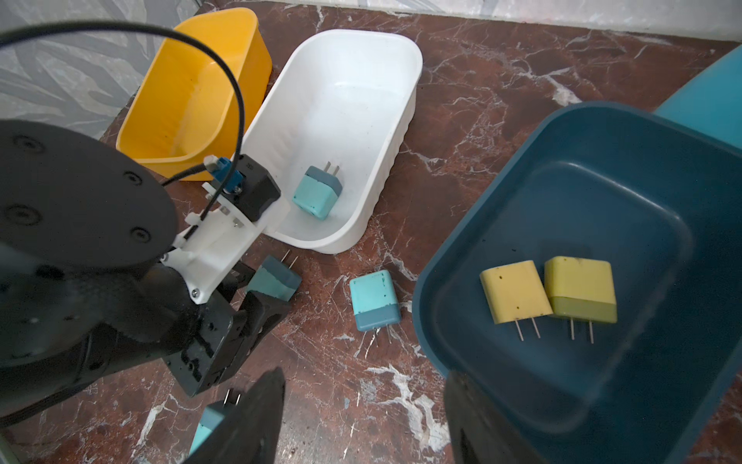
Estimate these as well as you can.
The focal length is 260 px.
- What's the left-right, up-down, front-back correction to get the jaws on the dark blue bin near x=616, y=187 (mm)?
- 239 millimeters right, 14 millimeters up and 178 millimeters forward, relative to the hand.
